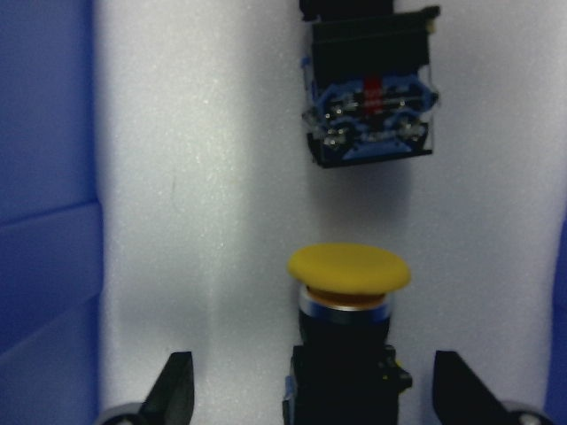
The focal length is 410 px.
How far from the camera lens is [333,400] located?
126 mm

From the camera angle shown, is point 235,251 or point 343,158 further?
point 235,251

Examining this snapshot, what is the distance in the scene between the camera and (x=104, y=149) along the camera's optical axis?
14.3cm

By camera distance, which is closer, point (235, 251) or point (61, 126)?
point (61, 126)

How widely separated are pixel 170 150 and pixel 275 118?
0.126 feet

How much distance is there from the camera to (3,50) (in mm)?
98

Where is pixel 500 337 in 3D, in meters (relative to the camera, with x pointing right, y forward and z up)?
(0.083, 0.158, -0.048)

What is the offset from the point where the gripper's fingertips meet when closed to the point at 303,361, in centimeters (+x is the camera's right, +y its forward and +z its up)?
(-0.7, -2.6, 0.9)

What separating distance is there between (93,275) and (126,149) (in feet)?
0.150

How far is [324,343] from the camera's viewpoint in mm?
128

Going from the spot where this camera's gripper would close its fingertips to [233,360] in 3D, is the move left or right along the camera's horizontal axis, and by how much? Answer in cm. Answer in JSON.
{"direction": "left", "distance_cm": 3.2}

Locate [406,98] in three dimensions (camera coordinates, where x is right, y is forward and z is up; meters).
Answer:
(0.034, 0.115, 0.032)

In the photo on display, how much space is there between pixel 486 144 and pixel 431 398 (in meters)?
0.089

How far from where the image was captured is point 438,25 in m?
0.141

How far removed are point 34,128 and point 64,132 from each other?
0.046ft

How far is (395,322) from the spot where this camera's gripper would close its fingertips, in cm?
3.4

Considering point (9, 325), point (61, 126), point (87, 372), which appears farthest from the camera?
point (87, 372)

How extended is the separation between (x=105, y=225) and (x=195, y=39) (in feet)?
0.237

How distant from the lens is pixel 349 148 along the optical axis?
11.8 cm

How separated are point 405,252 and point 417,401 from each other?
0.051m

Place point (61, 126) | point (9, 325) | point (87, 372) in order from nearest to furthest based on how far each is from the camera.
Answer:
point (9, 325) → point (61, 126) → point (87, 372)

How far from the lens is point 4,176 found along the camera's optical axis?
100 millimetres

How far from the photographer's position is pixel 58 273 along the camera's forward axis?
123mm

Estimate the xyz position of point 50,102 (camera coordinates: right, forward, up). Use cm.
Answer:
(-6.8, 11.8, 3.2)

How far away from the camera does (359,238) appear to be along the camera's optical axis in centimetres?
15.1

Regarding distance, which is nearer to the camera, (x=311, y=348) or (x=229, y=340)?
(x=311, y=348)
